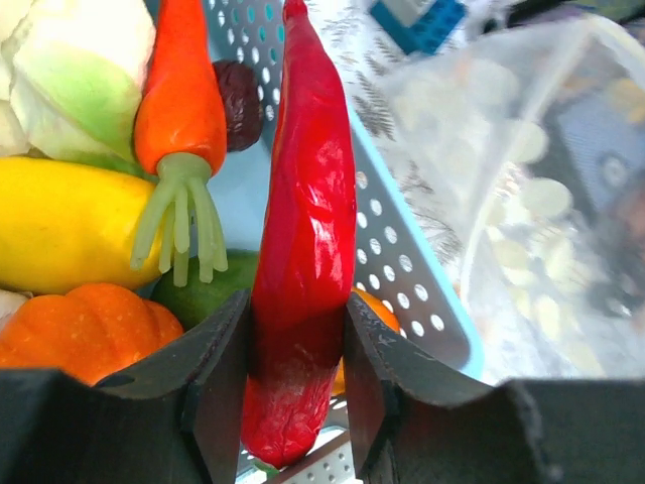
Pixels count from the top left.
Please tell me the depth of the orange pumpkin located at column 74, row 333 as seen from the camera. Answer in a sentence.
It's about 7.1 in away.
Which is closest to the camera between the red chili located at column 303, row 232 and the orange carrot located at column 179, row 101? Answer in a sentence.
The red chili is closest.
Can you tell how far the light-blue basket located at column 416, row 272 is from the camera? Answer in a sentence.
The camera is 8.3 in from the light-blue basket located at column 416, row 272.
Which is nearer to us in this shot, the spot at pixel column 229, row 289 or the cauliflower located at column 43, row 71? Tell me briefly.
The cauliflower located at column 43, row 71.
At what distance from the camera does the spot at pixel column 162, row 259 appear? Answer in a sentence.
It's about 8.4 in away.
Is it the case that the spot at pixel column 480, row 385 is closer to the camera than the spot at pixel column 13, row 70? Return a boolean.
True
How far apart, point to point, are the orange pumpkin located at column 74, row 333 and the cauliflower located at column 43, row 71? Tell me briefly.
Best guess: 4.7 in.
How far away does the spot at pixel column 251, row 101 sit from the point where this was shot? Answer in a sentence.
I'd say 10.3 in.
